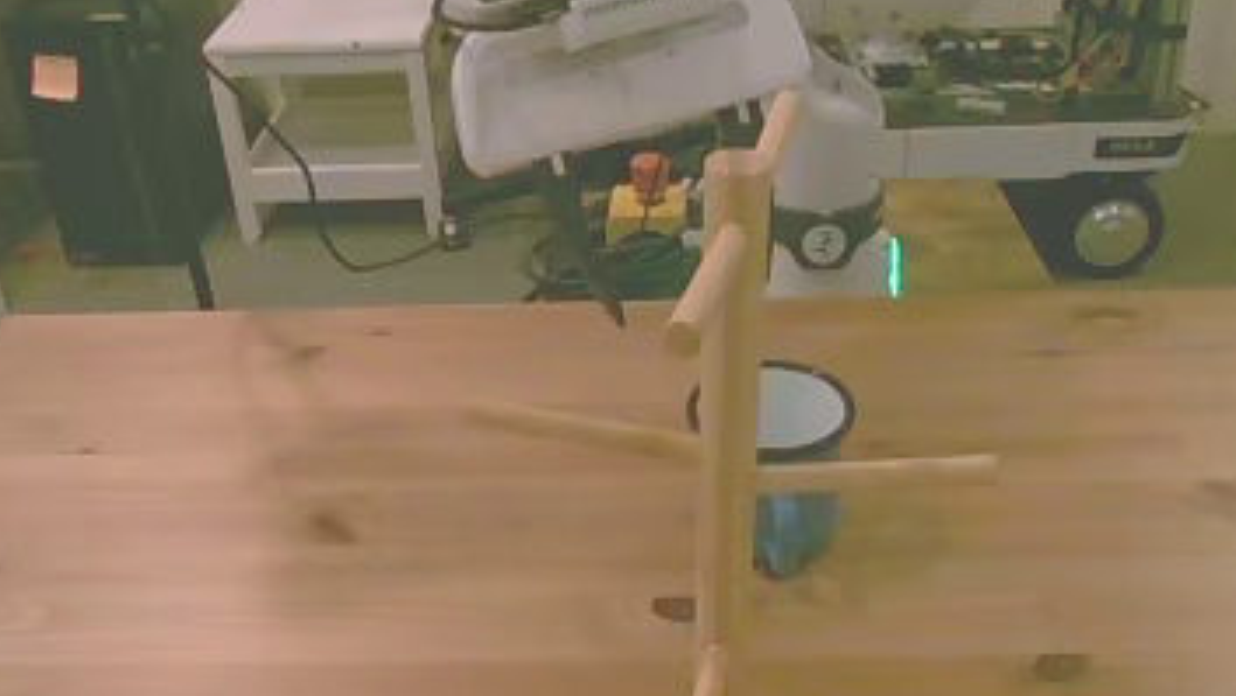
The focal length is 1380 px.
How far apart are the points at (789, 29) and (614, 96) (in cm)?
10.6
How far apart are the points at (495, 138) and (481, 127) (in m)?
0.009
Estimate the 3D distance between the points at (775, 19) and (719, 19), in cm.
3.1
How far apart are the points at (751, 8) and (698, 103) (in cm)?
6.0
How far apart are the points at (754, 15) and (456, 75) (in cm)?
16.9
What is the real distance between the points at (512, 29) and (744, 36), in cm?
12.9
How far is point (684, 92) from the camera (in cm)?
75.8
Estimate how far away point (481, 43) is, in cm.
73.0
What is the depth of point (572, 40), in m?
0.75
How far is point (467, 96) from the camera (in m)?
0.73
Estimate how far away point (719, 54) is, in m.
0.76
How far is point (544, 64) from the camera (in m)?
0.75
